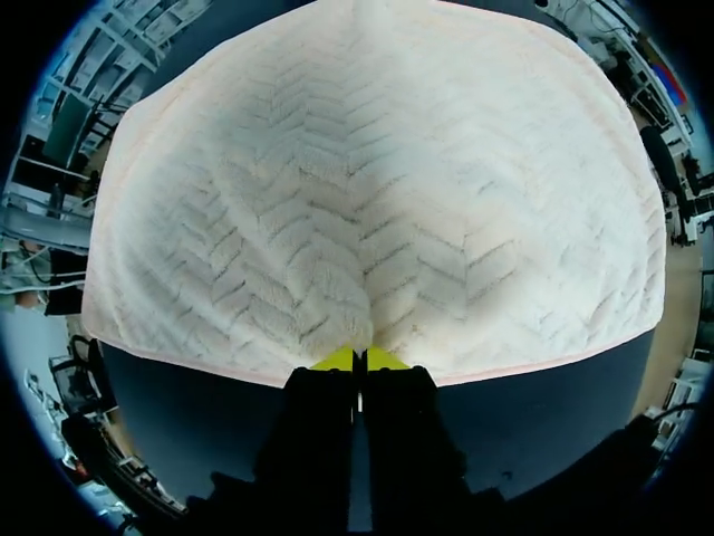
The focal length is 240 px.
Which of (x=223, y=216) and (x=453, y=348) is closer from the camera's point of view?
(x=453, y=348)

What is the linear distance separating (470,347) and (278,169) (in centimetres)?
14.5

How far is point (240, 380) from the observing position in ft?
0.392

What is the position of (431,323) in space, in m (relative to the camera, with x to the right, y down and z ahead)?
(0.033, 0.028, 0.107)

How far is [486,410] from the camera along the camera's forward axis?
0.337 ft

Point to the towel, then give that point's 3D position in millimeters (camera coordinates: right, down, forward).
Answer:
(368, 190), at (3, -39, 117)

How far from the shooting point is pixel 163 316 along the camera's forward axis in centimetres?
13.3

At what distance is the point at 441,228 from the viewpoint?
0.363 ft

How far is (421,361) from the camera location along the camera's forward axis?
0.106 meters

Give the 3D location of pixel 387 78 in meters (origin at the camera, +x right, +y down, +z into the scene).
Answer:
(0.017, -0.129, 0.124)

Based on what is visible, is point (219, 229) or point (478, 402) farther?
point (219, 229)

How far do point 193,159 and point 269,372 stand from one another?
0.173m

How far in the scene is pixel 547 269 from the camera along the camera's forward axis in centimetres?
10.1

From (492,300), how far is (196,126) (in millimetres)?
264

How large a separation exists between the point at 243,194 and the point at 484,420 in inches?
7.86

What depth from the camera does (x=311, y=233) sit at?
119 millimetres

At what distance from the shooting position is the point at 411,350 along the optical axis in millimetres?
107
